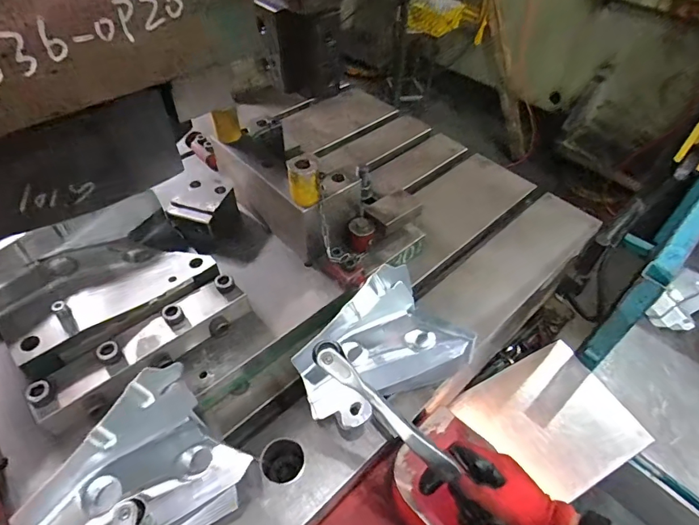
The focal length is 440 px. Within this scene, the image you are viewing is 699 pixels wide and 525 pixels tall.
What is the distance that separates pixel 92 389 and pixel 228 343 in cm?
15.8

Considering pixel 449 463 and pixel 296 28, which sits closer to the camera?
pixel 449 463

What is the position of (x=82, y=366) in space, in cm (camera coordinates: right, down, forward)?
(-30.0, 11.7, 49.7)

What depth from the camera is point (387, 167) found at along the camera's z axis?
0.920 m

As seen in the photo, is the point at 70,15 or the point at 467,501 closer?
the point at 70,15

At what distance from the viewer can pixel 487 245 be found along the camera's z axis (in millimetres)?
811

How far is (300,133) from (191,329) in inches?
23.19

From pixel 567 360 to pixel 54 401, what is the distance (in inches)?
32.61

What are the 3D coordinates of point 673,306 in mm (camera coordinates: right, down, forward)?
(851, 116, 1134)

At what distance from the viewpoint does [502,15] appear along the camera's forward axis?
2.397 m

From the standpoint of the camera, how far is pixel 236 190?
0.719 m

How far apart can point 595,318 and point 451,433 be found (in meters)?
0.590

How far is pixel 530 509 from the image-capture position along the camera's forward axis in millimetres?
402

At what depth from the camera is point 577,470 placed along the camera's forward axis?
746mm

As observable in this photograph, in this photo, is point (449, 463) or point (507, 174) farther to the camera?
point (507, 174)

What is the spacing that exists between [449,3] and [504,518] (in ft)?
9.046

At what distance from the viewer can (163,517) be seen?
1.381ft

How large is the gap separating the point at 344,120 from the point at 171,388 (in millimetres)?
742

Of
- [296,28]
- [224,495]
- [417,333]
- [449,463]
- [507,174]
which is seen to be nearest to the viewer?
[449,463]

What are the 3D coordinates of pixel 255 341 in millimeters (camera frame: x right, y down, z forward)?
(-125, 106, 584)

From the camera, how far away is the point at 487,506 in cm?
40.2

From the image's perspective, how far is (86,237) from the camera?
602 millimetres

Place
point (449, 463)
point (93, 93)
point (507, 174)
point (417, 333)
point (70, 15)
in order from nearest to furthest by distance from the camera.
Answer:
1. point (70, 15)
2. point (93, 93)
3. point (449, 463)
4. point (417, 333)
5. point (507, 174)
